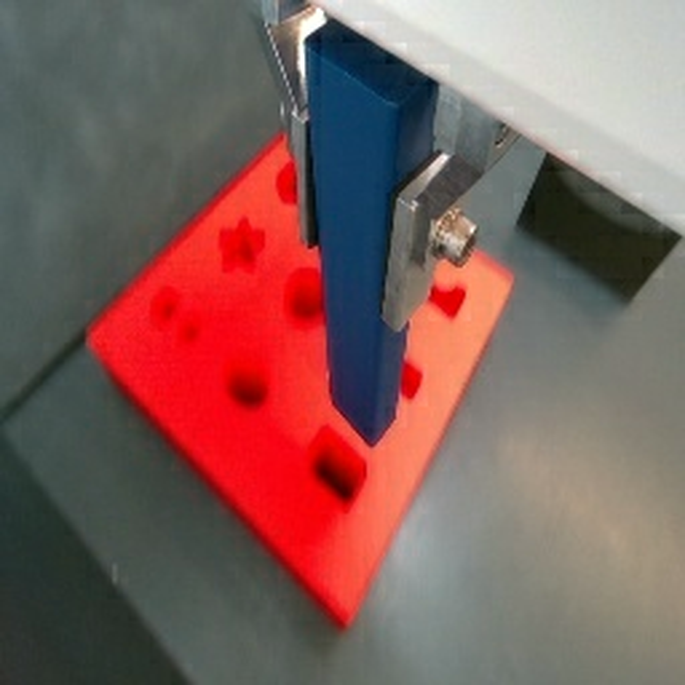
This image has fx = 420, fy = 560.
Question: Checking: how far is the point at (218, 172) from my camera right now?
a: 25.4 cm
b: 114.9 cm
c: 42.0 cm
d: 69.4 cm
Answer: c

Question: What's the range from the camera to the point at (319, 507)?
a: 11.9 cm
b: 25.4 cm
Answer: b

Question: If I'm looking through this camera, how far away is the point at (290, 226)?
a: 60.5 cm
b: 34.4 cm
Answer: b

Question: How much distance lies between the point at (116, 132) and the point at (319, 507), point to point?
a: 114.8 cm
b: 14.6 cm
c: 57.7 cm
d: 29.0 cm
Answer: d

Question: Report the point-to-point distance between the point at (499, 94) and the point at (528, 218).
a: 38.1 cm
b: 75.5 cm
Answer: a

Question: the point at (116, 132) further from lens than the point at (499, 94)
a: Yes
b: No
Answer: a

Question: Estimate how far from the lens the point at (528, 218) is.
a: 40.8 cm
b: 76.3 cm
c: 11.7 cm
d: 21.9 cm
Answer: a

